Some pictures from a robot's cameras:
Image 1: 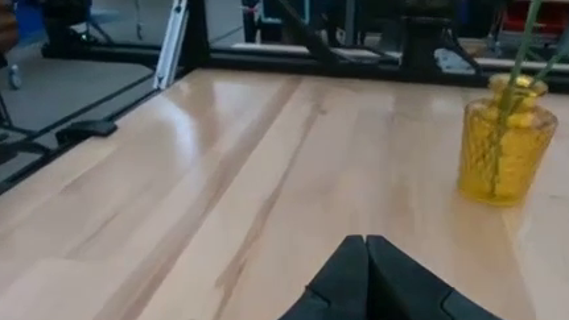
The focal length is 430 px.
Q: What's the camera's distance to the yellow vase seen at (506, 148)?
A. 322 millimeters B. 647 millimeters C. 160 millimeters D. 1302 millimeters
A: A.
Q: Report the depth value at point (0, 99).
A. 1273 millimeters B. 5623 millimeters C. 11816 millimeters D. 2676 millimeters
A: D.
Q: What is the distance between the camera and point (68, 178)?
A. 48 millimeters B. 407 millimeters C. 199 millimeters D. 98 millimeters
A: B.
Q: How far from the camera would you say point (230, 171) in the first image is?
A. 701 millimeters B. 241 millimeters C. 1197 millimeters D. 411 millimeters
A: D.
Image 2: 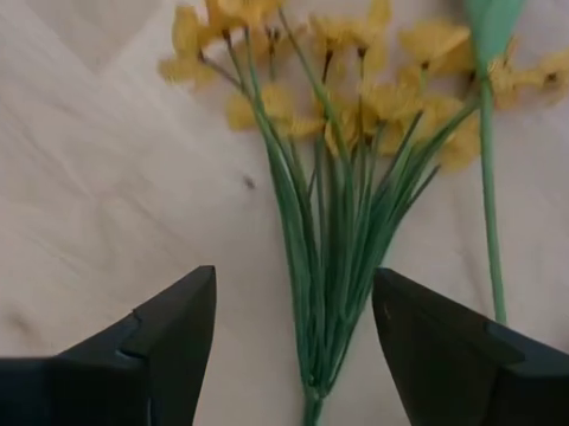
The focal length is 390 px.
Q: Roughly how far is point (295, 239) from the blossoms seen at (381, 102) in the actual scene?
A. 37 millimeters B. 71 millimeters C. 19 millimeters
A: B.
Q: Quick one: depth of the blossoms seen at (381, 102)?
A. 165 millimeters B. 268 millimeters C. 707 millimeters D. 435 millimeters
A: A.
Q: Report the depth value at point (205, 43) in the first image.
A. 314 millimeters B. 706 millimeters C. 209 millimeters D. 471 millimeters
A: B.
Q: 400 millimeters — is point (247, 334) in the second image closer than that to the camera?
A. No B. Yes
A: B.
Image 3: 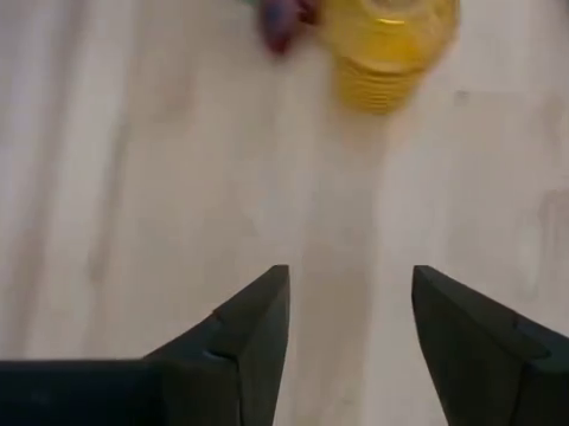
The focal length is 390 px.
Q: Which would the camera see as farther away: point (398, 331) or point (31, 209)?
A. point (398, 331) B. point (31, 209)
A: B.
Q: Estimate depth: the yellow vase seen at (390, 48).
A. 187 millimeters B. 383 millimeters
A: A.
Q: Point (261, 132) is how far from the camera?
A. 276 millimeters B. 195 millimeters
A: A.
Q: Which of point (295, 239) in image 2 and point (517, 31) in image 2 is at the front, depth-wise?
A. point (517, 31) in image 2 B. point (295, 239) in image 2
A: B.
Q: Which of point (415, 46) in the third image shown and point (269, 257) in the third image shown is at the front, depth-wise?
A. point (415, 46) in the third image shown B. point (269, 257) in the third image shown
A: A.
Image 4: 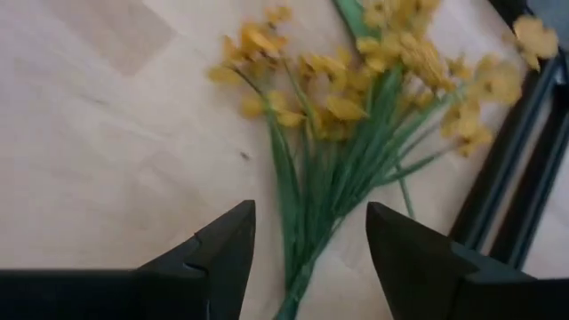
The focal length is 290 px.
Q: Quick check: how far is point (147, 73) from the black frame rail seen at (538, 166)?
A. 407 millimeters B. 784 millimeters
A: A.
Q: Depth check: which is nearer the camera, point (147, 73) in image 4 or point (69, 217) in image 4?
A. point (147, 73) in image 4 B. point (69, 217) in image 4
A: B.
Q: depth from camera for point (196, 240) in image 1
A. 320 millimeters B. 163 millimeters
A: A.
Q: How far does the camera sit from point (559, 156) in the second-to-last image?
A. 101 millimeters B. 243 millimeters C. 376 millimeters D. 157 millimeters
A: B.
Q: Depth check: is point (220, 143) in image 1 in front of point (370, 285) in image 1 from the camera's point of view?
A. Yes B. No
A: B.
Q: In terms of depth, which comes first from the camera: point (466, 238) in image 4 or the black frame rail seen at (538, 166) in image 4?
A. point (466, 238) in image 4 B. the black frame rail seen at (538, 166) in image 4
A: A.
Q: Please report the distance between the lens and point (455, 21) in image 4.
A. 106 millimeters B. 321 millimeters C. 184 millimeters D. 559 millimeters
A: B.
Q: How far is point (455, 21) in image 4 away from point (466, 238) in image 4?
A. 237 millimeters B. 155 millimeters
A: A.
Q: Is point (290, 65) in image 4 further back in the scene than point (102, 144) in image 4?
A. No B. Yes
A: B.
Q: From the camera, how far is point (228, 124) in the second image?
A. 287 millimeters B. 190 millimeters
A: B.
